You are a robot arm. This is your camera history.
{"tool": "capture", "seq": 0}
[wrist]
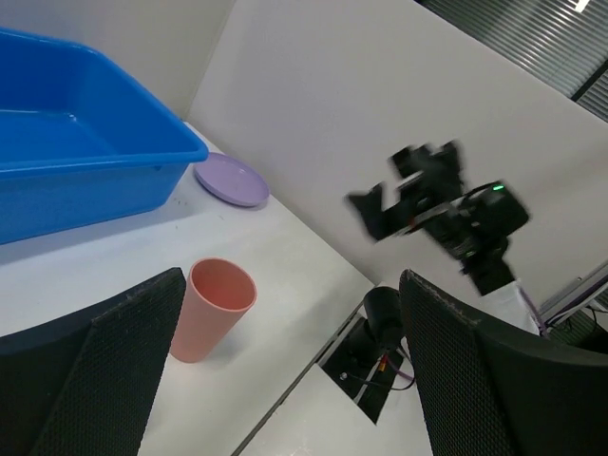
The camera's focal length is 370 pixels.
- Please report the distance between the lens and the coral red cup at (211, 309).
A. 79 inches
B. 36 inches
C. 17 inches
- C
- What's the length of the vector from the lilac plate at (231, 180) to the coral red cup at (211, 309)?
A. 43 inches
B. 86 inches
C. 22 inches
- C
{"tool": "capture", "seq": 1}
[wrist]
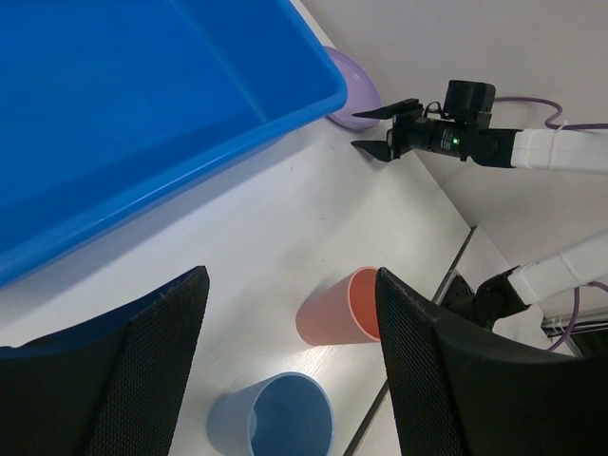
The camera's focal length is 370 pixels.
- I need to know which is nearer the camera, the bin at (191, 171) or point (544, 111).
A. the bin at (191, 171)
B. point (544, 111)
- A
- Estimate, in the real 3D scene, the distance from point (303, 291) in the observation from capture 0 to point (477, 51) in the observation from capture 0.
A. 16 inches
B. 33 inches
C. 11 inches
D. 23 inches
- D
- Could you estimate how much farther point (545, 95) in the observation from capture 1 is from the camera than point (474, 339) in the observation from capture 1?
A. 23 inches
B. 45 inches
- A
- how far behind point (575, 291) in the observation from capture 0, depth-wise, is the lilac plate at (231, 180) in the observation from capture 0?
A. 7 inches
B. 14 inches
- A
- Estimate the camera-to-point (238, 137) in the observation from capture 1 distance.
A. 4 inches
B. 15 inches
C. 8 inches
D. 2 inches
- B
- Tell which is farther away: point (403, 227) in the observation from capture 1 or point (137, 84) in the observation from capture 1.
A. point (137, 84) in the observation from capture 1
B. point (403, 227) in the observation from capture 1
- B
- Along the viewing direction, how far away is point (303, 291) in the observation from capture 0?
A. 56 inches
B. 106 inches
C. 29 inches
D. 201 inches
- C
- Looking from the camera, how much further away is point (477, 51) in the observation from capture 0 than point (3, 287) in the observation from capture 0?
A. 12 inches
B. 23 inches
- A
